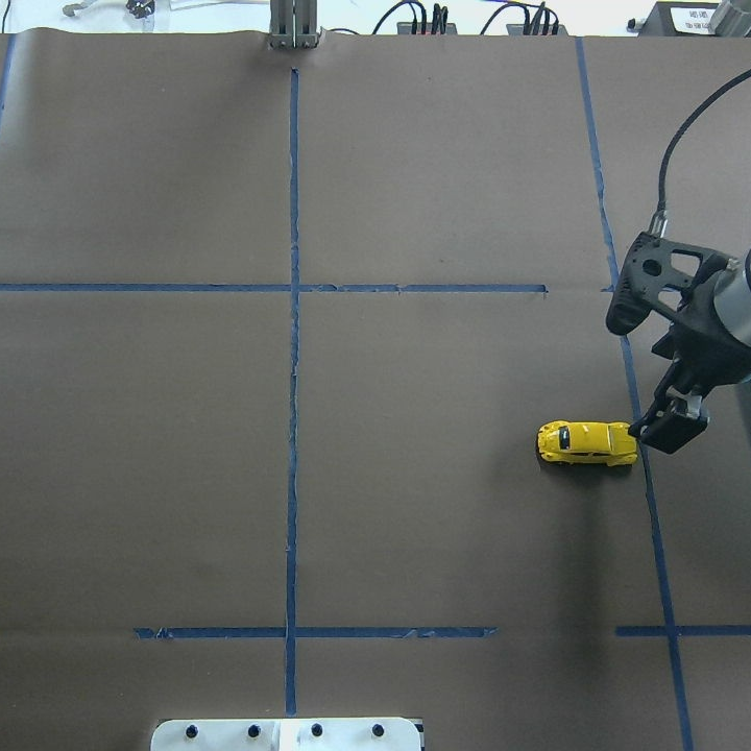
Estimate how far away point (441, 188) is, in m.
0.948
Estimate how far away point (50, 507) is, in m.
0.798
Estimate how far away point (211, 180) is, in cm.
95.1
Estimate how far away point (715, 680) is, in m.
0.743
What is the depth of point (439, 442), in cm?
82.9
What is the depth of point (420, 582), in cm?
77.8
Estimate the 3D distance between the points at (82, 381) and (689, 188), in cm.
80.8
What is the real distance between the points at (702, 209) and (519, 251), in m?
0.248
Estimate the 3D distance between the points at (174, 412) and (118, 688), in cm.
29.6
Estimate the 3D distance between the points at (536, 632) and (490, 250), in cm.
45.5
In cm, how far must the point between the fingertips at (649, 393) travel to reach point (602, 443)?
11.3
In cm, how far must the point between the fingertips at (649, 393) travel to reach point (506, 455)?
18.0
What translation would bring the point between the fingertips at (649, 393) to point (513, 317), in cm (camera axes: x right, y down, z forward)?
-7.5, -8.8, 19.4
